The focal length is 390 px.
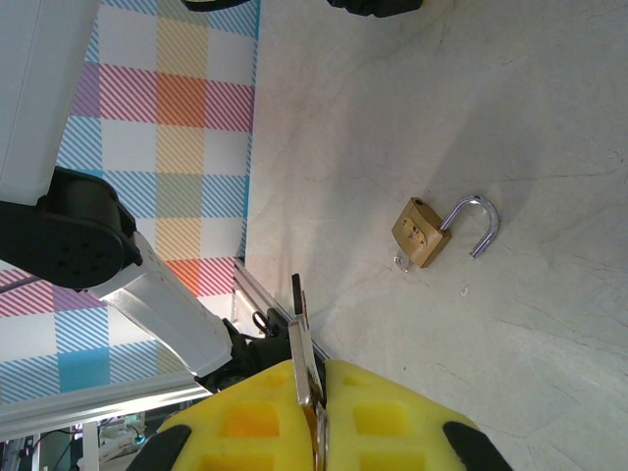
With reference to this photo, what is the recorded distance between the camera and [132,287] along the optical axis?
0.355 metres

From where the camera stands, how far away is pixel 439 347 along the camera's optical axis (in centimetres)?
32.6

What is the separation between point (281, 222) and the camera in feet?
1.997

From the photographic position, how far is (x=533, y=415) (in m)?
0.254

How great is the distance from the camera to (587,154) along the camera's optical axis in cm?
22.1

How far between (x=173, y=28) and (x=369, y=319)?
0.591 m

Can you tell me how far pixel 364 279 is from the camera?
1.372ft

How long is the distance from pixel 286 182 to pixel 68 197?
1.060 ft

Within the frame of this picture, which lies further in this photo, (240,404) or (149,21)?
(149,21)

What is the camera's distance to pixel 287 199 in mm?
583

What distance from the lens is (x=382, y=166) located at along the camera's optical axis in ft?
1.261

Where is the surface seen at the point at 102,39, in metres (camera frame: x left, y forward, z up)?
(0.334, 0.616, 0.318)

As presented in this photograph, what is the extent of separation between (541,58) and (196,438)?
0.935 ft

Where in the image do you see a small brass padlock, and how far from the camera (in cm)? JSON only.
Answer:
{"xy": [421, 233], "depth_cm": 31.8}

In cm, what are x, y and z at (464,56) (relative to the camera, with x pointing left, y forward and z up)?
(-11.9, 29.3, 13.8)

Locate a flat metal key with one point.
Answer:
[305, 335]

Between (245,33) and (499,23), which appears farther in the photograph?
(245,33)

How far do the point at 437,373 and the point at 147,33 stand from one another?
0.674 meters

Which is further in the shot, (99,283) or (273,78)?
(273,78)
